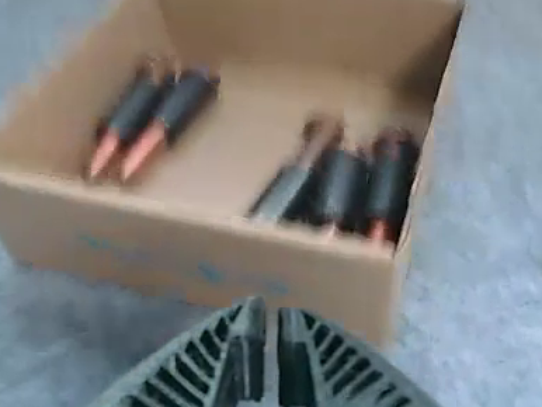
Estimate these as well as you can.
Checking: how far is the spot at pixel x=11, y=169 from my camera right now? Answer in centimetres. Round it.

The depth is 25 cm.

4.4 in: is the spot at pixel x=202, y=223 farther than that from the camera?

Yes.

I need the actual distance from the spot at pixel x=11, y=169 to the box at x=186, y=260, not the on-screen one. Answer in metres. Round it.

Roughly 0.08 m in a straight line.

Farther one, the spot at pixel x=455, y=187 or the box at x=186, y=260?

Farther: the spot at pixel x=455, y=187

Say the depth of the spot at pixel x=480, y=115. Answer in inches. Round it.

Somewhere near 11 in.

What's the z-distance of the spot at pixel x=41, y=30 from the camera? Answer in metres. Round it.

It's about 0.37 m away.

